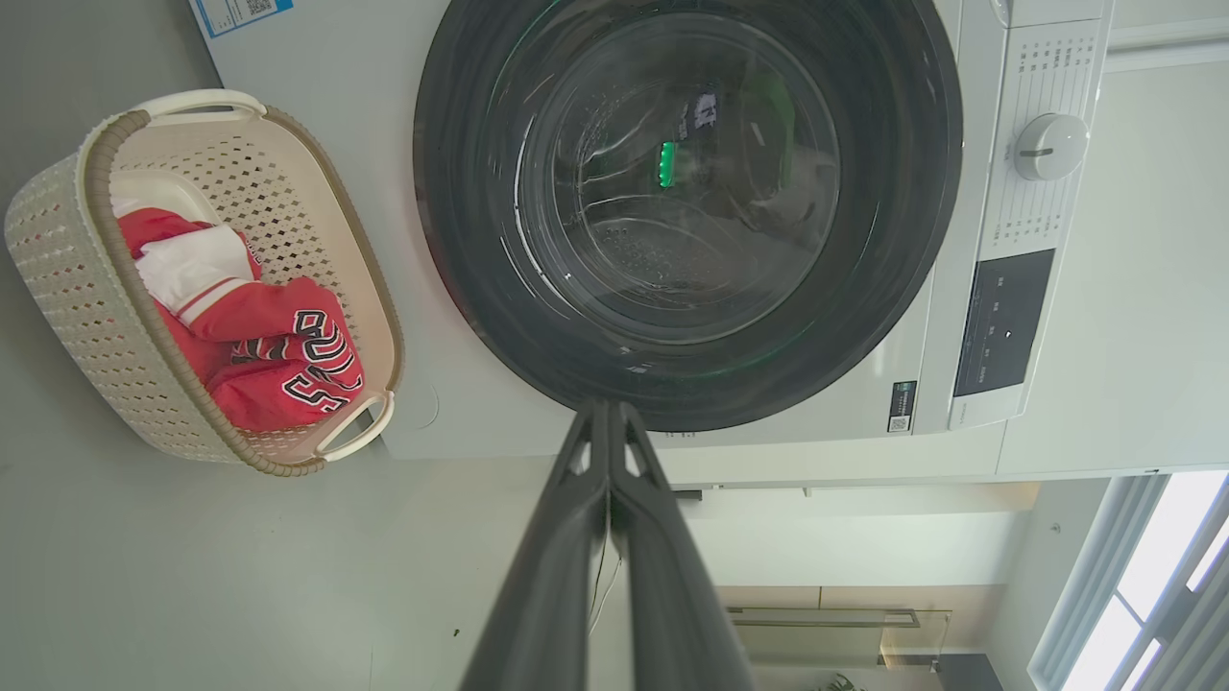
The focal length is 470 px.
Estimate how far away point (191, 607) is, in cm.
36.1
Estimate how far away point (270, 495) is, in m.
0.444
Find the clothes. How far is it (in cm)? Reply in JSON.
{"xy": [259, 345], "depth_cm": 34.5}
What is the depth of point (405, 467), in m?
0.654
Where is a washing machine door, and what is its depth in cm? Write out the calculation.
Pixel: (686, 212)
Opposite edges: (421, 215), (949, 215)
Span in the image = 949 − 421 = 528 px
Physical span ≈ 45.1 cm
Distance from the camera = focal length × physical span ÷ span in the image = 470 × 45.1 ÷ 528 = 40.1 cm
